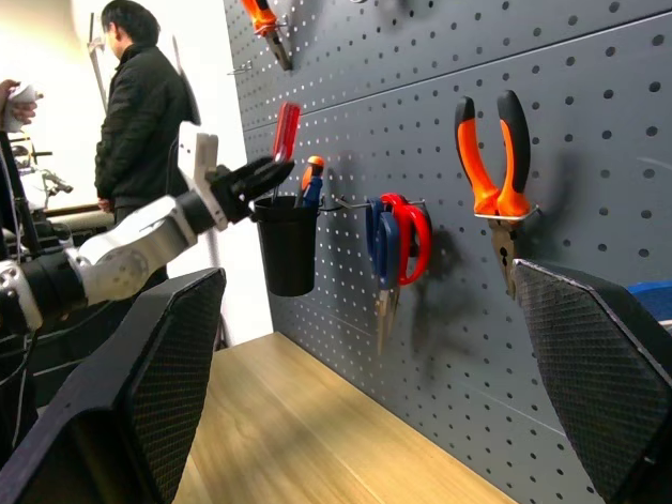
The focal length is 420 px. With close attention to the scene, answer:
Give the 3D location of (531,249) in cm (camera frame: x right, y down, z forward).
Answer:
(15.0, -0.2, 32.4)

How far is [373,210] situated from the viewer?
38.9cm

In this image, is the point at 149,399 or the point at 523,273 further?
the point at 523,273

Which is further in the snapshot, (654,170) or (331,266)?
(331,266)

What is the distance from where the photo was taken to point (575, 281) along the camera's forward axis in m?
0.080

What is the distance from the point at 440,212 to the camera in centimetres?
39.1

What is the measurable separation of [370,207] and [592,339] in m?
0.325

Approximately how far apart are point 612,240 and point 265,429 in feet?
1.502

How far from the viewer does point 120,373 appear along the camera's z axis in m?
0.060

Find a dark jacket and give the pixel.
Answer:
(140, 108)

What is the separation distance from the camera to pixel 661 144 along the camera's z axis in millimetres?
238

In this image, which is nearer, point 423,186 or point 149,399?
point 149,399

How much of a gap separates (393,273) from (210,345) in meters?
0.307

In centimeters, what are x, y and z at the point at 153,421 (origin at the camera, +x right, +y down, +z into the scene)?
(-2.8, 2.6, 6.4)

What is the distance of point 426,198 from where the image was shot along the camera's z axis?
0.403 metres

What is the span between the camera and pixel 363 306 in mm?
560

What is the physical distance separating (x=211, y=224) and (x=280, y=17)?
1.056ft

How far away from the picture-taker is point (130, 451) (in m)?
0.060
